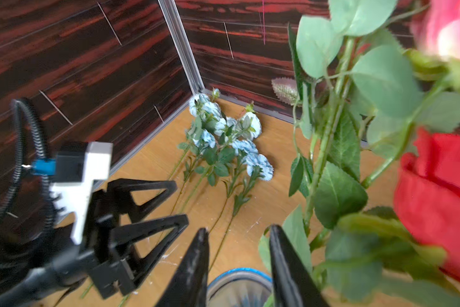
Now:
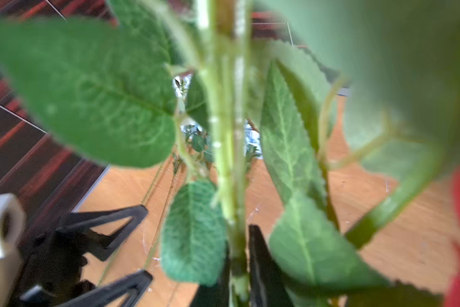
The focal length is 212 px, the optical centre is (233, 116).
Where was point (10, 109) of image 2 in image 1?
[51, 97]
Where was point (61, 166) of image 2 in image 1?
hidden
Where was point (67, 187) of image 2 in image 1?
hidden
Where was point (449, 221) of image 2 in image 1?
hidden
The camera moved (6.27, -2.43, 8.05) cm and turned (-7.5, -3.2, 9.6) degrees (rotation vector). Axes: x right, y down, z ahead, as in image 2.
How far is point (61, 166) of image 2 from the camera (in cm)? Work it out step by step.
Same point in image 1: hidden, so can't triangulate
Estimated depth ≈ 60.2 cm
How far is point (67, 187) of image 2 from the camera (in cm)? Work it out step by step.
Same point in image 1: hidden, so can't triangulate
Estimated depth ≈ 62.6 cm
